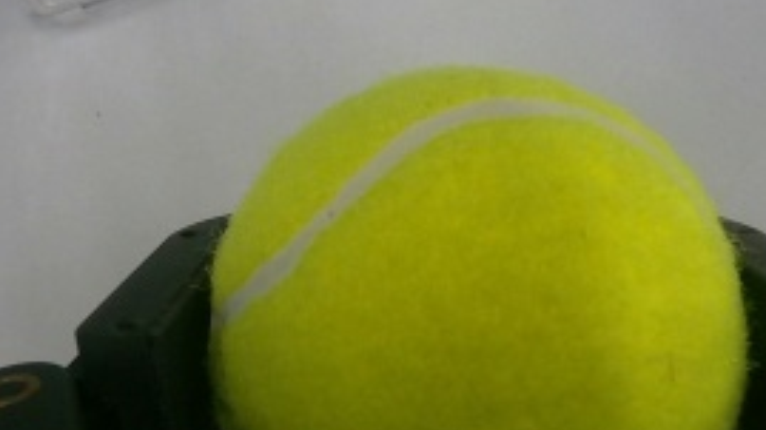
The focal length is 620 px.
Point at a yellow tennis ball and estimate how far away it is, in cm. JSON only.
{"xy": [479, 343], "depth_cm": 6.5}
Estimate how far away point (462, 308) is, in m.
0.07
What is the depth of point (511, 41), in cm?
14.8
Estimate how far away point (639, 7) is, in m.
0.15
